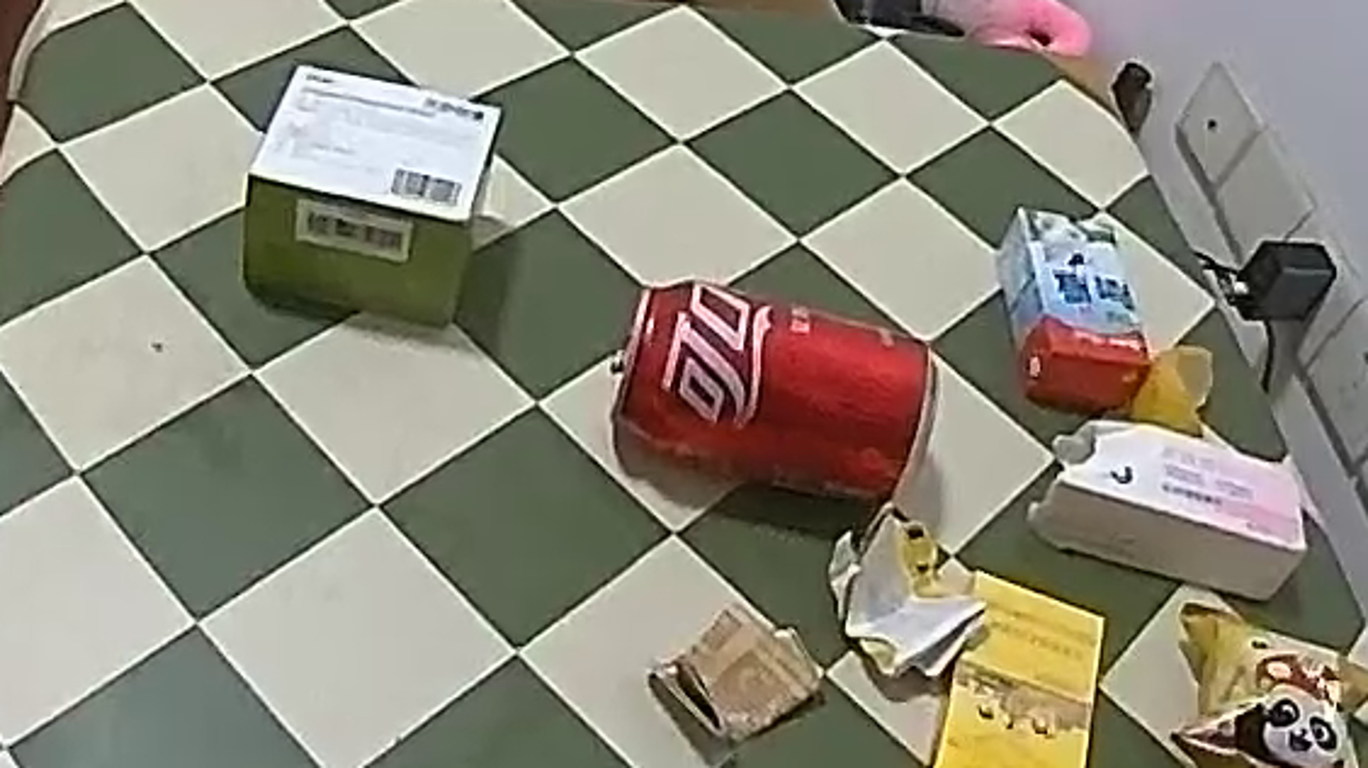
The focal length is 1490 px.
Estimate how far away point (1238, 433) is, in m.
0.668
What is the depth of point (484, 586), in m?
0.504
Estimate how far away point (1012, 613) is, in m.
0.546
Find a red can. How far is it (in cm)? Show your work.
Location: (769, 390)
Edges: (626, 356), (920, 429)
Span in pixels = sqrt((920 - 626)^2 + (429 - 356)^2) = 303 px
Actual span: about 10.7 cm
Depth = focal length * actual span / span in pixels = 1490 * 10.7 / 303 = 52.6 cm
